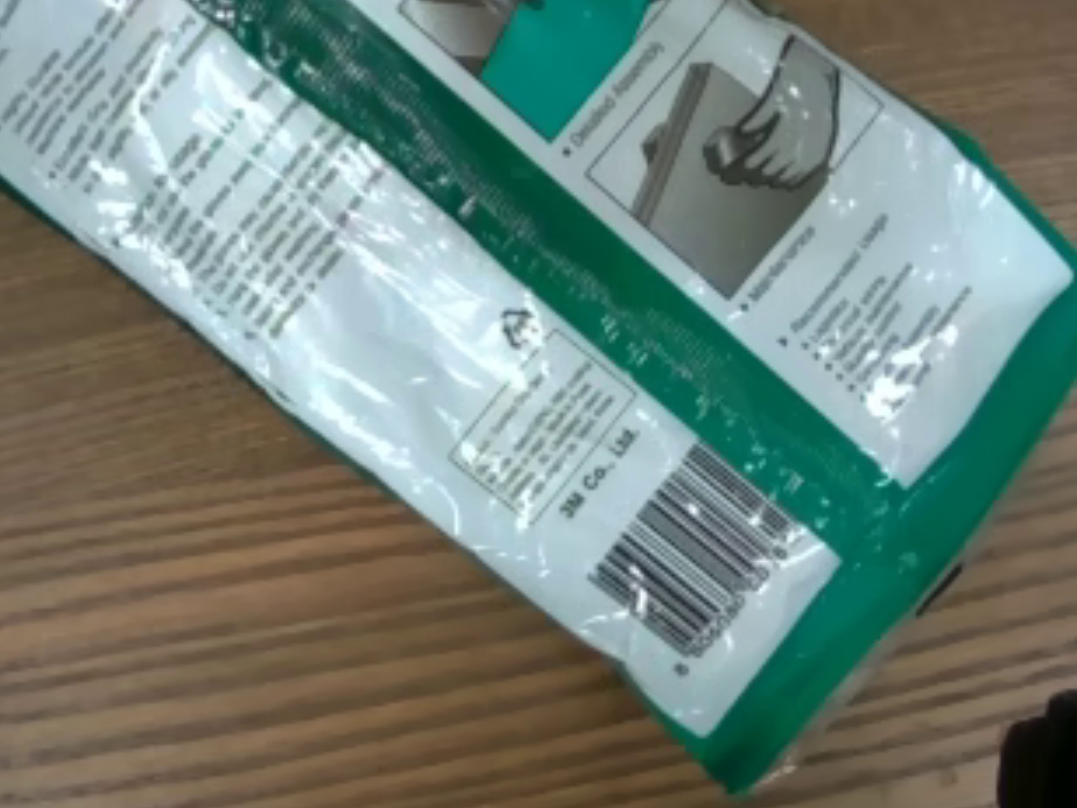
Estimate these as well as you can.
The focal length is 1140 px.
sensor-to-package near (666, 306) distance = 8.8 in
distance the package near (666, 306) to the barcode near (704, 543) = 1.9 in
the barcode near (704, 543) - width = 1.4 in
